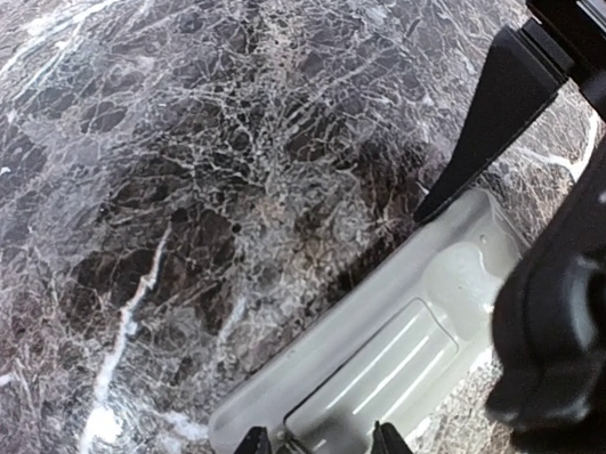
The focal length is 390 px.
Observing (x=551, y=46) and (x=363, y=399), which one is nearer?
(x=551, y=46)

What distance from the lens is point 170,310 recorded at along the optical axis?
126 mm

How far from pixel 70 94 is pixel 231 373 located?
128 millimetres

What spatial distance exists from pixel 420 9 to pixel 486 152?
12.1 centimetres

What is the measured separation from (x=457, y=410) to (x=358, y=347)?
0.060 m

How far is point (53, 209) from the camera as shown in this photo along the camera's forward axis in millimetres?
126

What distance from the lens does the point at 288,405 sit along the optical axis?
0.339ft

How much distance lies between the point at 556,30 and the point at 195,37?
137 millimetres

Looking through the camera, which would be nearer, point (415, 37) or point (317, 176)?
point (317, 176)

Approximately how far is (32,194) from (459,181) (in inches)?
6.00

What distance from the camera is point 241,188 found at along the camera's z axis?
0.139m

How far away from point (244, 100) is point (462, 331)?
11.5 cm

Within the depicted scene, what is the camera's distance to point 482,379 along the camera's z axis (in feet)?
0.446

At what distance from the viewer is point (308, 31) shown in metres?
0.160

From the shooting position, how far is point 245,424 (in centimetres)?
10.2

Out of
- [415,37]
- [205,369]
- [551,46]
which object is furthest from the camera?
[415,37]

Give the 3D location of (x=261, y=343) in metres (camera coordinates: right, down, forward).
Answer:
(-0.014, 0.039, 0.128)

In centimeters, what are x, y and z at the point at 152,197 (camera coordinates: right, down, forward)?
(-5.4, -1.1, 13.4)

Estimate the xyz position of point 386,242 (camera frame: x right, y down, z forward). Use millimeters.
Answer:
(31, 6, 143)

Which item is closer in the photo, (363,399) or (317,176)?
(363,399)

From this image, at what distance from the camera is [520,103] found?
0.271 feet

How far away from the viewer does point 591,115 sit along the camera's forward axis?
0.181 m

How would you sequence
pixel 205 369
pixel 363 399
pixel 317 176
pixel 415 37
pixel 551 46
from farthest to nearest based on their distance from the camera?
1. pixel 415 37
2. pixel 317 176
3. pixel 205 369
4. pixel 363 399
5. pixel 551 46
